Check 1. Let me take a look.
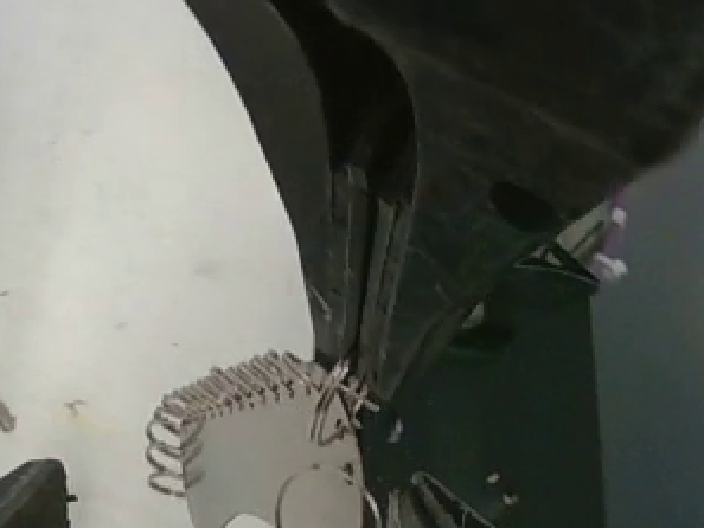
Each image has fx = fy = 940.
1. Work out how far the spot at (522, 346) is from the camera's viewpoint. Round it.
51 centimetres.
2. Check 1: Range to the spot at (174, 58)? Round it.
51 centimetres.
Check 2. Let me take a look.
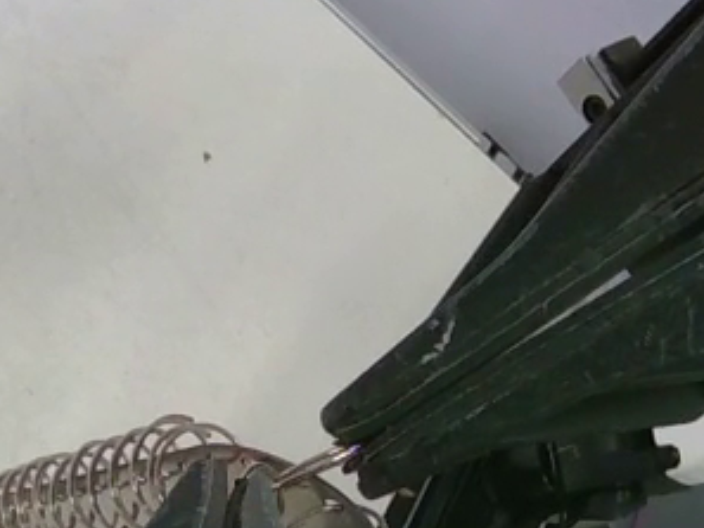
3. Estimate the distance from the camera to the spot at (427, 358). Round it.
15 centimetres.
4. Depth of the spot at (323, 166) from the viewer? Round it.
68 centimetres.
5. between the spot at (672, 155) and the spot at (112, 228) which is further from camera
The spot at (112, 228).
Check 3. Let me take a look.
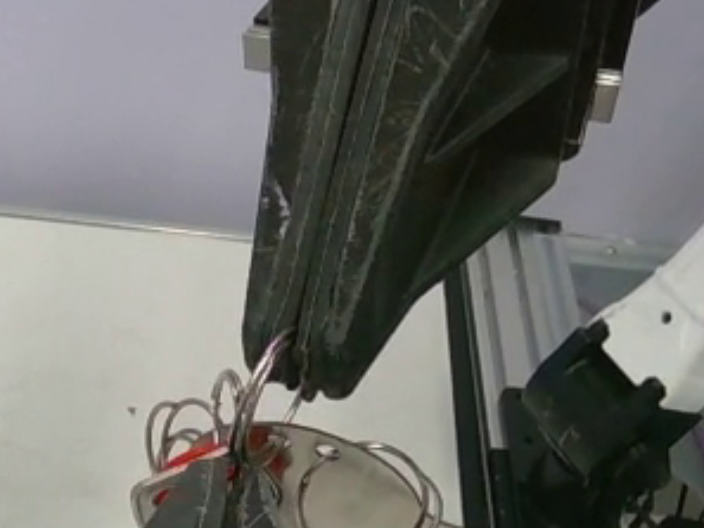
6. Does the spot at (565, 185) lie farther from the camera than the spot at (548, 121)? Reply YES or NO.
YES.
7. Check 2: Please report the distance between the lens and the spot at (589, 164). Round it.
15 centimetres.
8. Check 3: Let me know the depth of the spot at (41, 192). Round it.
82 centimetres.
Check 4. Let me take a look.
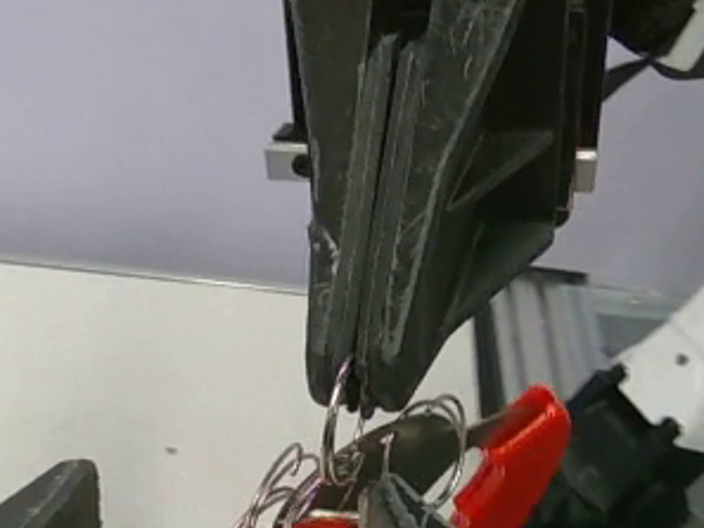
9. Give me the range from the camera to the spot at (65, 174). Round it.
82 centimetres.
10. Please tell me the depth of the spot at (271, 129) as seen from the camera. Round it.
79 centimetres.
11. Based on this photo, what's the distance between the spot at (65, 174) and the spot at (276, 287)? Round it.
21 centimetres.
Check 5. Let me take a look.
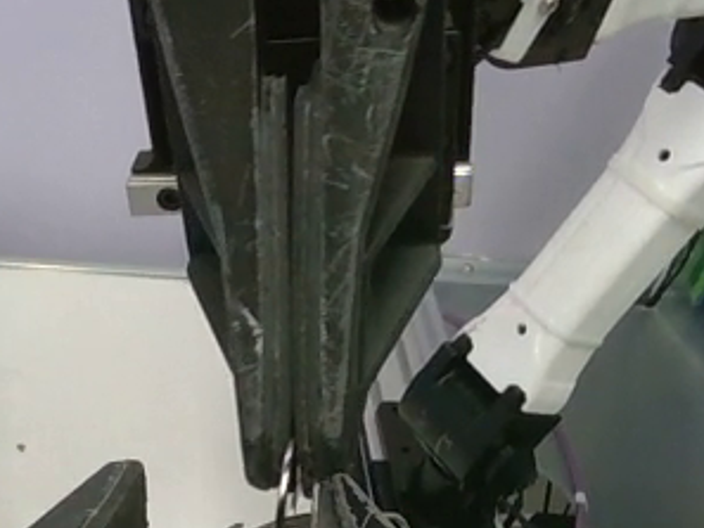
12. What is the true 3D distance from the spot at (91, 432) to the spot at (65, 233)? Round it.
23 centimetres.
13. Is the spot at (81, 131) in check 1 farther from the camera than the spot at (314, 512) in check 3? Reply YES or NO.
YES.
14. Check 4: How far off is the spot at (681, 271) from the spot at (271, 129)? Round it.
39 centimetres.
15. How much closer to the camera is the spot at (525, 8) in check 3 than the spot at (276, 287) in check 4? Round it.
67 centimetres.
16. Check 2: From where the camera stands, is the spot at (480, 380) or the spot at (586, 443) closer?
The spot at (480, 380).
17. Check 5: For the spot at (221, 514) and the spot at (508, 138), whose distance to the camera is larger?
The spot at (508, 138).
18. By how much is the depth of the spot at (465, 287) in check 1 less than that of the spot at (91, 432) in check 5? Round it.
54 centimetres.
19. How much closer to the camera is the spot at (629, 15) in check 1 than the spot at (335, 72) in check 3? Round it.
9 centimetres.
